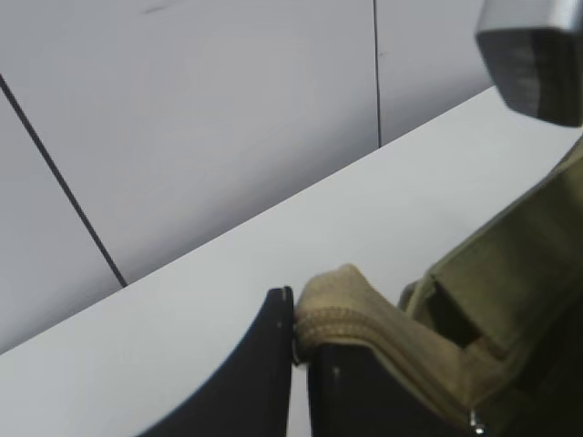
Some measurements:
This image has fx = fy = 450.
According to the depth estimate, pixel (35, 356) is 15.4 inches from the camera.
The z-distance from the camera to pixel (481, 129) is 22.2 inches.
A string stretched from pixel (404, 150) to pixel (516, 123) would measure 5.8 inches.
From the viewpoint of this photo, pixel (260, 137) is 19.7 inches away.
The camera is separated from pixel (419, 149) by 21.6 inches.
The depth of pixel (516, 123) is 22.2 inches.
